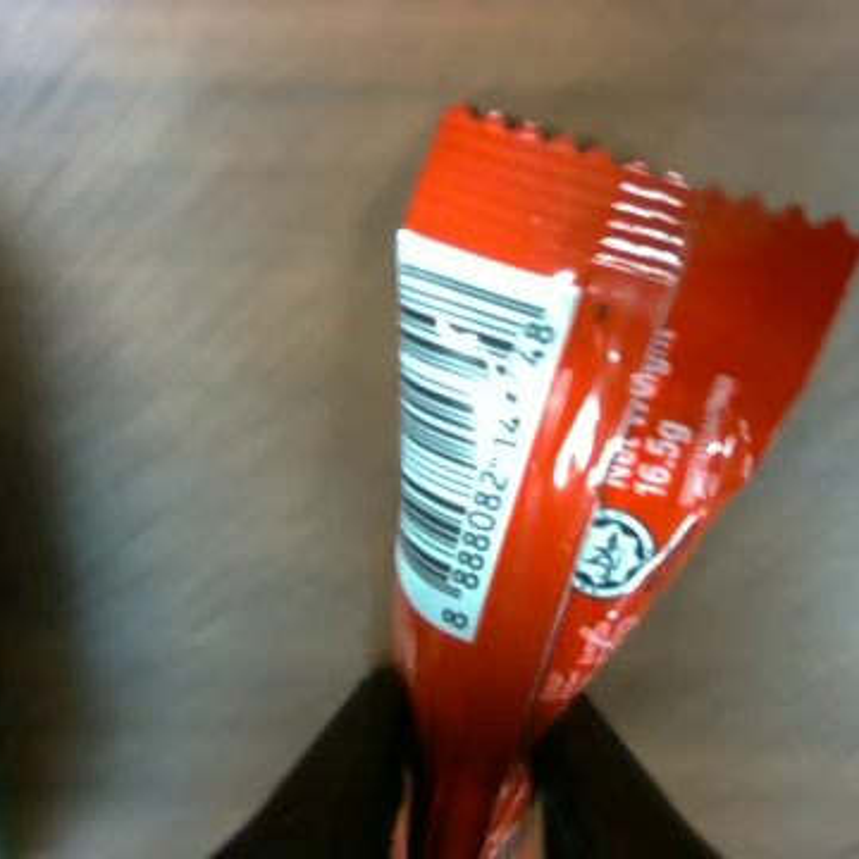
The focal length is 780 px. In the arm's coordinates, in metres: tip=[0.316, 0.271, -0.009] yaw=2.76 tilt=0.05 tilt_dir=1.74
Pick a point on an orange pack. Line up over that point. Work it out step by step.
Orange pack: pixel (616, 301)
Going straight down, the gripper lands at: (468, 710)
Offset right in the picture ≈ 0.012 m
Offset up in the picture ≈ 0.054 m
Picture right, in the arm's axes = (cos(yaw), sin(yaw)) = (cos(2.76), sin(2.76)) = (-0.928, 0.372)
Picture up, in the arm's axes = (-sin(yaw), cos(yaw)) = (-0.372, -0.928)
Move = offset right × picture right + offset up × picture up = 0.012 × (-0.928, 0.372) + 0.054 × (-0.372, -0.928) = (-0.031, -0.046) m
New position = tip + move = (0.316, 0.271) + (-0.031, -0.046) = (0.285, 0.225) m
Length of the move = √((-0.031)² + (-0.046)²) = 0.055 m
Lined up before moving (within 0.02 m)? 0.055 ≥ 0.02, so no
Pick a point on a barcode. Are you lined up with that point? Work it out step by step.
Barcode: pixel (485, 313)
Going straight down, the gripper lands at: (468, 710)
Offset right in the picture ≈ 0.001 m
Offset up in the picture ≈ 0.053 m
Picture right, in the arm's axes = (cos(yaw), sin(yaw)) = (cos(2.76), sin(2.76)) = (-0.928, 0.372)
Picture up, in the arm's axes = (-sin(yaw), cos(yaw)) = (-0.372, -0.928)
Move = offset right × picture right + offset up × picture up = 0.001 × (-0.928, 0.372) + 0.053 × (-0.372, -0.928) = (-0.021, -0.049) m
New position = tip + move = (0.316, 0.271) + (-0.021, -0.049) = (0.295, 0.222) m
Length of the move = √((-0.021)² + (-0.049)²) = 0.053 m
Lined up (within 0.02 m)? 0.053 ≥ 0.02, so no
